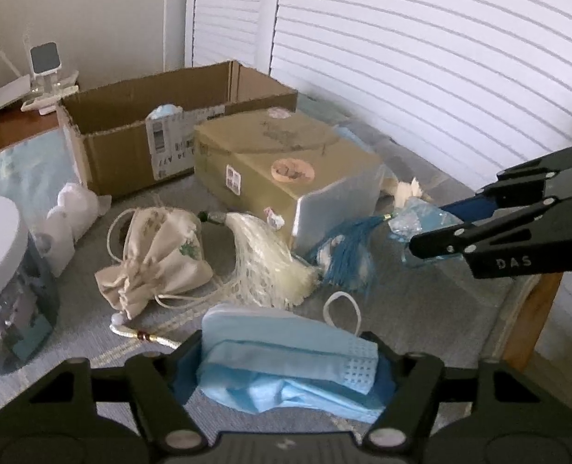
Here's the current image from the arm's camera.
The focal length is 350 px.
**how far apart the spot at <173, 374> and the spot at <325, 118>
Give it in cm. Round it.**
41 centimeters

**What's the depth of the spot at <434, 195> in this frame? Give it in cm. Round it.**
34 centimeters

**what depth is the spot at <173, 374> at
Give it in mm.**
95 millimeters

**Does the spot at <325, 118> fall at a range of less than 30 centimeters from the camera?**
no

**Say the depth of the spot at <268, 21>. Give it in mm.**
548 millimeters

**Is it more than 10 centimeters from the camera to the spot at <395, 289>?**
yes

